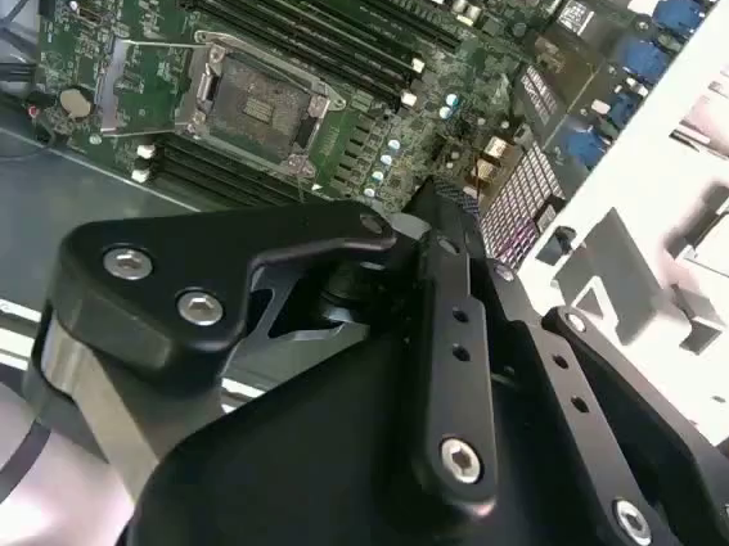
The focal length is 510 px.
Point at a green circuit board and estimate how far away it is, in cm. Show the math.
Location: (138, 3)
Opposite edges: (39, 70), (517, 70)
Span in pixels = 517 - 39 = 478 px
True span ~ 31.8 cm
Distance = focal length * true span / span in pixels = 510 * 31.8 / 478 = 33.9 cm
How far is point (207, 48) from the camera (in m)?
0.322
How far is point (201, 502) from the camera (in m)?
0.053
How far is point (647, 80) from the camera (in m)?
0.200
